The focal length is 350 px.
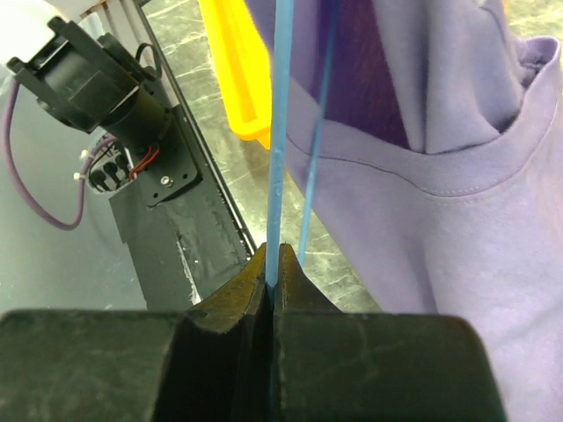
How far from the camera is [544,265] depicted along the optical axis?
16.6 centimetres

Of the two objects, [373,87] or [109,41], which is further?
[109,41]

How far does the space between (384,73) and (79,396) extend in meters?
0.165

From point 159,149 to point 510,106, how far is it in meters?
0.354

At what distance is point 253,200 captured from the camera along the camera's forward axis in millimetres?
357

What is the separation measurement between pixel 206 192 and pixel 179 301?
0.116 m

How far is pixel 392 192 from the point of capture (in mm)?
173

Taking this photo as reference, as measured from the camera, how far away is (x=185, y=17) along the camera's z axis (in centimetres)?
49.1

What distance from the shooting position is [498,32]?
0.135 meters

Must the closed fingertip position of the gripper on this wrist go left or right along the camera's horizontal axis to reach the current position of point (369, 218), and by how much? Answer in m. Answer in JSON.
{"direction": "right", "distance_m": 0.049}

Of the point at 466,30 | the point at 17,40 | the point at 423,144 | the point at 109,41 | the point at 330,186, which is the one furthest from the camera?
the point at 109,41

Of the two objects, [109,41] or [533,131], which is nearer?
[533,131]

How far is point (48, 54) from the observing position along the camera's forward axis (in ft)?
0.913

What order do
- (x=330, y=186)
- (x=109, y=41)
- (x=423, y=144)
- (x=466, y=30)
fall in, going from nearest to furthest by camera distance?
1. (x=466, y=30)
2. (x=423, y=144)
3. (x=330, y=186)
4. (x=109, y=41)

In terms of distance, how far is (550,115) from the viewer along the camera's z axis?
16.9cm

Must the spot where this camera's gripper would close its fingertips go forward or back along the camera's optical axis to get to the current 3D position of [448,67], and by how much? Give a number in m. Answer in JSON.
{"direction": "back", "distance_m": 0.024}

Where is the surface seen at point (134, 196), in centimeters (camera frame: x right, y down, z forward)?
(-17.9, -1.5, 40.0)

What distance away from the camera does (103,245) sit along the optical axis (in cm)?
38.9

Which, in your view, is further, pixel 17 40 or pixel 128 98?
pixel 128 98

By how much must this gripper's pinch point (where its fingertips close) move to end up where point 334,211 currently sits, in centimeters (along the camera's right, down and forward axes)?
(3.1, -1.7, 4.3)

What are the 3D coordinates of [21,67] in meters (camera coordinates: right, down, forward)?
(-0.213, -0.113, 0.273)

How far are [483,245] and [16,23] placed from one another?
0.358 metres

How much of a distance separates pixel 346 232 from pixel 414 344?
0.167 metres

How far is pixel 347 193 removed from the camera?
0.607 feet

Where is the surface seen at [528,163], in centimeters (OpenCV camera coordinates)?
(11.1, -2.1, 15.8)

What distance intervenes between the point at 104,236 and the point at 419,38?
1.262 feet

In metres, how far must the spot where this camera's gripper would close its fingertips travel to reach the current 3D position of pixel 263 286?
0.052
